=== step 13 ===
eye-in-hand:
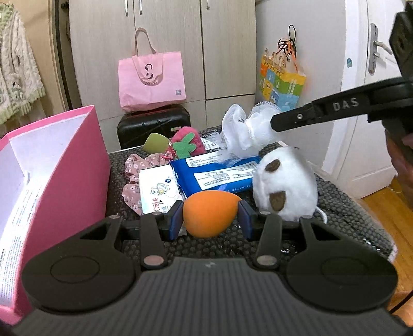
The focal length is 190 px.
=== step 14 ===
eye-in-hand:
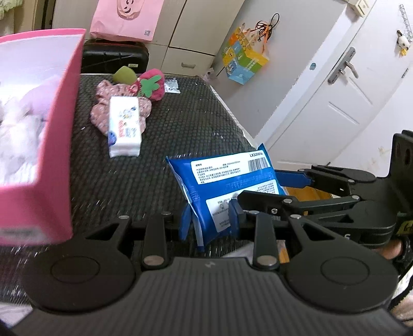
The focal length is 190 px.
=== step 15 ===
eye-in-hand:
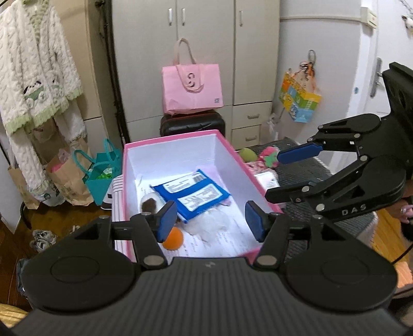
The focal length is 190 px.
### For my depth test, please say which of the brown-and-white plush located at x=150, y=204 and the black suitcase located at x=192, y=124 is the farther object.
black suitcase

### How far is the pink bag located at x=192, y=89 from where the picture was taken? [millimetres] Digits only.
990

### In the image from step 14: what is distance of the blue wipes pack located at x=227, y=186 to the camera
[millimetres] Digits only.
172

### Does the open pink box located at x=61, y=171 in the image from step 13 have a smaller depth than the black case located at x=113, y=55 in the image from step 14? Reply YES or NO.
YES

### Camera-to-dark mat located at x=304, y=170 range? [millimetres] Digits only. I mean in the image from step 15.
483

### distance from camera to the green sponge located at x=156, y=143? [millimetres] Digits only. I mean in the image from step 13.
306

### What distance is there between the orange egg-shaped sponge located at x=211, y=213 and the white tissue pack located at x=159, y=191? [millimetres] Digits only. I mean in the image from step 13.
100

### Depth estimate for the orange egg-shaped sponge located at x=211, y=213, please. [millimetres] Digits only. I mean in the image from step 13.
132

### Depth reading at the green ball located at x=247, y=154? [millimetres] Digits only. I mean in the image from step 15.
492

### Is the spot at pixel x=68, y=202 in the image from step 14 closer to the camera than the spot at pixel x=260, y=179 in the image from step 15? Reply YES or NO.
YES

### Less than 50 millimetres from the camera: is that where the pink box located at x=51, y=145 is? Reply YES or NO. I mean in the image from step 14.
NO

